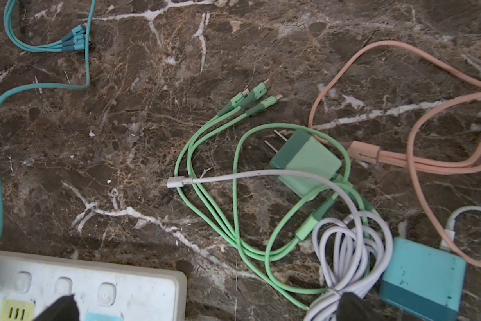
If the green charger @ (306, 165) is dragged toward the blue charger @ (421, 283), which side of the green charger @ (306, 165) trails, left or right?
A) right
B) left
B) left
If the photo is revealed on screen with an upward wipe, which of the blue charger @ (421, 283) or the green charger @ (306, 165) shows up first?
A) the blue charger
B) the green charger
A) the blue charger
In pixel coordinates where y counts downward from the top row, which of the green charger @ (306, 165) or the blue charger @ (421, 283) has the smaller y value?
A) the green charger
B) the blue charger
A) the green charger
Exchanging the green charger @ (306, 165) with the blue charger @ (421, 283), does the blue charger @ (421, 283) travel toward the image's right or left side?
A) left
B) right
A) left
